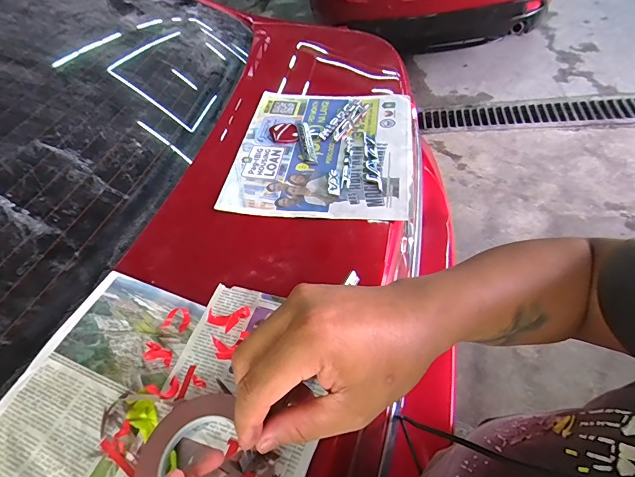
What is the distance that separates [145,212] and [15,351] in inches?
9.02

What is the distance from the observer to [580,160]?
6.485 feet

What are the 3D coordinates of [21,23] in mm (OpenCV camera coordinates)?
(-544, -395, 676)

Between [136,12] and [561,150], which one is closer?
[136,12]

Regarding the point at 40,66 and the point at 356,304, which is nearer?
the point at 356,304

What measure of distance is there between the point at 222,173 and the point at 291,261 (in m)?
0.209

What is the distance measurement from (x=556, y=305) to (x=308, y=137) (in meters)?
0.460

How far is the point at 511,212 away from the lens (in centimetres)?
185.7

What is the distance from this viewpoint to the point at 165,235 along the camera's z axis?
50.9 centimetres

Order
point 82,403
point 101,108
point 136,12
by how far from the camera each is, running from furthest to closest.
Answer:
point 136,12
point 101,108
point 82,403

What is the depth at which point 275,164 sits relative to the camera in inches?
23.59

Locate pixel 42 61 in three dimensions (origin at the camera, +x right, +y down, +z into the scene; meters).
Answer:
(-0.476, -0.307, 0.637)

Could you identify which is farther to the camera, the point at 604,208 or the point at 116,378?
the point at 604,208

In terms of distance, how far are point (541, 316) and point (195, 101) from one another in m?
0.680

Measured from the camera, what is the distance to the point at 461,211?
1893 mm

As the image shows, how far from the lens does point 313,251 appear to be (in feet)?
1.556

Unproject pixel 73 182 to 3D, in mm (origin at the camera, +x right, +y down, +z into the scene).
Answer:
(-352, -80, 531)

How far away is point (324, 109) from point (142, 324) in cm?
48.6

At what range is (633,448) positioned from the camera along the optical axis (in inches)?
9.00

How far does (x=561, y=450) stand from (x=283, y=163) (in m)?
0.490

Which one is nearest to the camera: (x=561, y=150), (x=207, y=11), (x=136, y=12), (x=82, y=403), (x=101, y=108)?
(x=82, y=403)

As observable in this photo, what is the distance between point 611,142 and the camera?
6.645ft

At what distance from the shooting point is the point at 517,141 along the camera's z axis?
2205 mm
